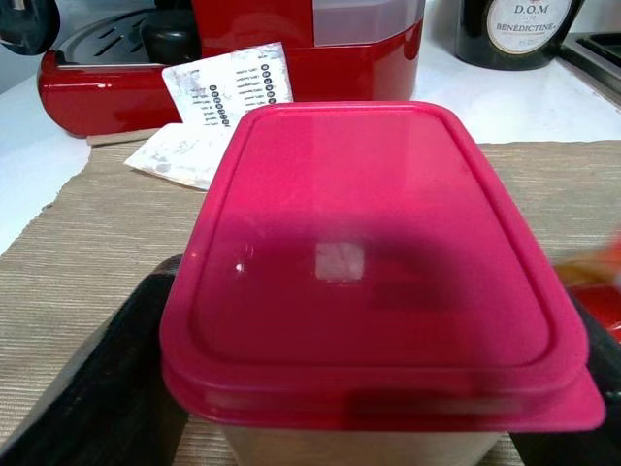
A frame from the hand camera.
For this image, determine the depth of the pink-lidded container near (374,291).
The pink-lidded container near (374,291) is at a depth of 63 mm.
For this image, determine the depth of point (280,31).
Point (280,31) is at a depth of 200 mm.
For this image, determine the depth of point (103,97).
Point (103,97) is at a depth of 222 mm.
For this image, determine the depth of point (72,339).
Point (72,339) is at a depth of 126 mm.
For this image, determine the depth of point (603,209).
Point (603,209) is at a depth of 166 mm.
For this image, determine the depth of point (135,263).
Point (135,263) is at a depth of 152 mm.
